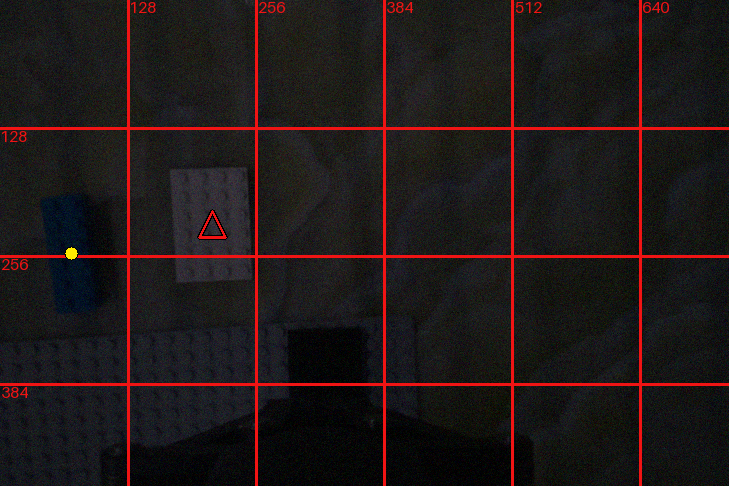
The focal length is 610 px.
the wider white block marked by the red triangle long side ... 5 cm
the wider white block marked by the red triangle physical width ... 3 cm
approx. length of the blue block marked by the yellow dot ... 5 cm
